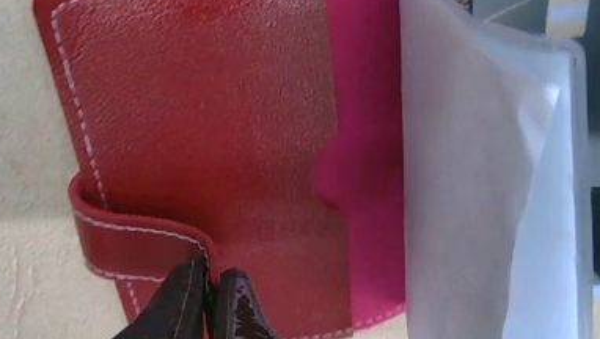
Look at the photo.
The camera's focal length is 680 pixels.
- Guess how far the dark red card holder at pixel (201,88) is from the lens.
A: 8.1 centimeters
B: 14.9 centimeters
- B
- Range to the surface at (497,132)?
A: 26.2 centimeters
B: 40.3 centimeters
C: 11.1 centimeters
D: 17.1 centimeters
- C
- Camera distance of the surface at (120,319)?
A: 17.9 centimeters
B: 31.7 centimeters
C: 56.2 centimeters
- A
